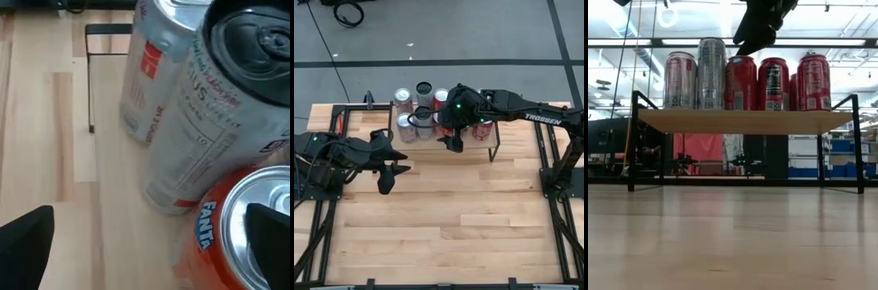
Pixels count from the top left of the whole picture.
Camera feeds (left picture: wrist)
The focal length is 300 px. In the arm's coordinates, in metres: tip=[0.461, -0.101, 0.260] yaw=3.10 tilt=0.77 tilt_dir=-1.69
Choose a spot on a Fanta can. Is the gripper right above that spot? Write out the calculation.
Fanta can: at (210, 258)
Going straight down, the gripper lands at: (127, 253)
Gap right in the picture ~ 0.023 m
Gap up in the picture ~ -0.014 m
Picture right, in the arm's axes = (cos(yaw), sin(yaw)) = (cos(3.10), sin(3.10)) = (-0.999, 0.042)
Picture up, in the arm's axes = (-sin(yaw), cos(yaw)) = (-0.042, -0.999)
Move = gap right * picture right + gap up * picture up = 0.023 * (-0.999, 0.042) + (-0.014) * (-0.042, -0.999) = (-0.022, 0.015) m
New position = tip + move = (0.461, -0.101) + (-0.022, 0.015) = (0.439, -0.086) m
Distance to move = sqrt((-0.022)**2 + 0.015**2) = 0.027 m
Lined up (within 0.02 m)? 0.027 >= 0.02, so no
